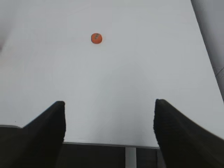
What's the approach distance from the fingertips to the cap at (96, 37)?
35.1 centimeters

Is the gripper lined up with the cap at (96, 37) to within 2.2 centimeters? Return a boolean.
false

